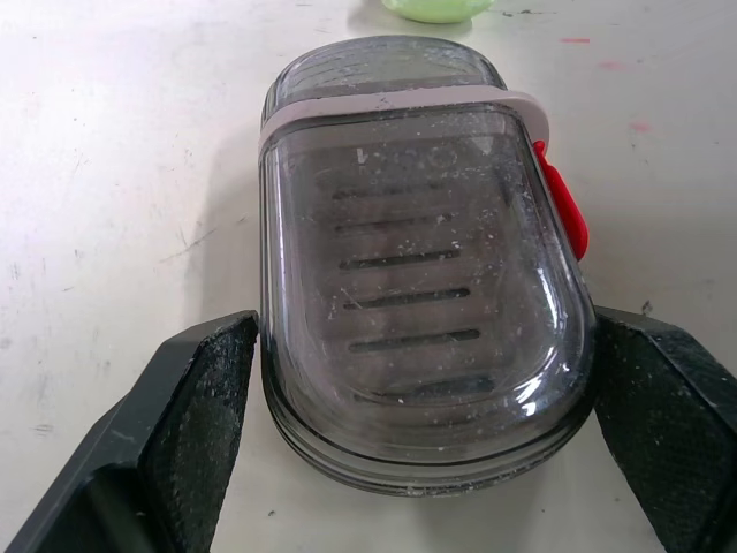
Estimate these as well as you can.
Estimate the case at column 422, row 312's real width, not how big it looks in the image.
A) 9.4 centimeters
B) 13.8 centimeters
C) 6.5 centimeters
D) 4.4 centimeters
C
